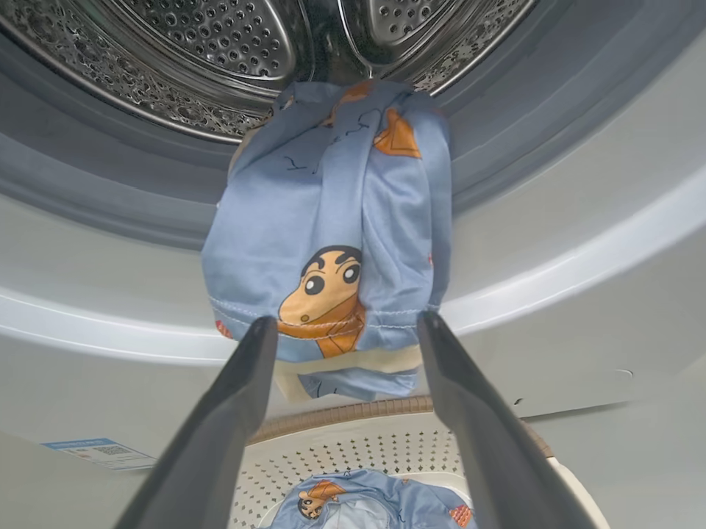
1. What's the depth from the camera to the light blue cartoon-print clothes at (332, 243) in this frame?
14.3 centimeters
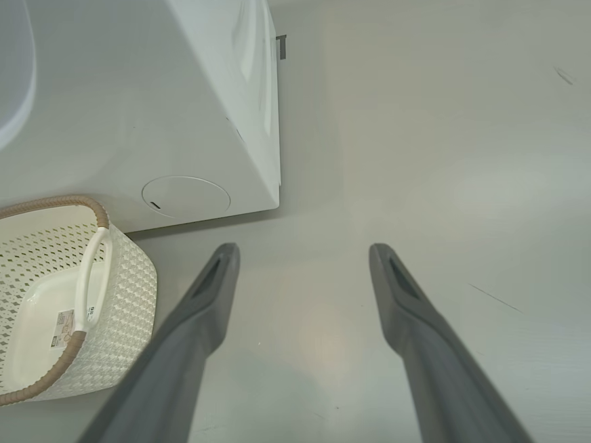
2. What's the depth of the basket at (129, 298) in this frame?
38.1 centimeters
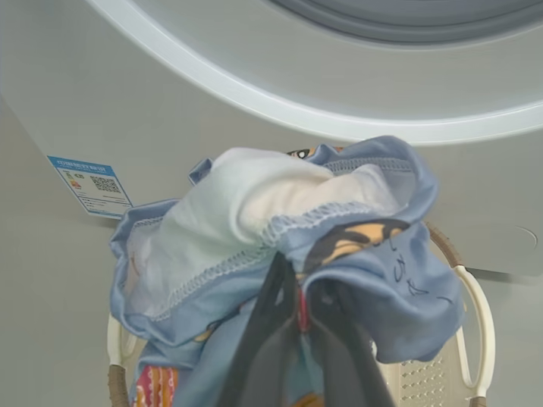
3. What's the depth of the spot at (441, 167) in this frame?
31.6 centimeters
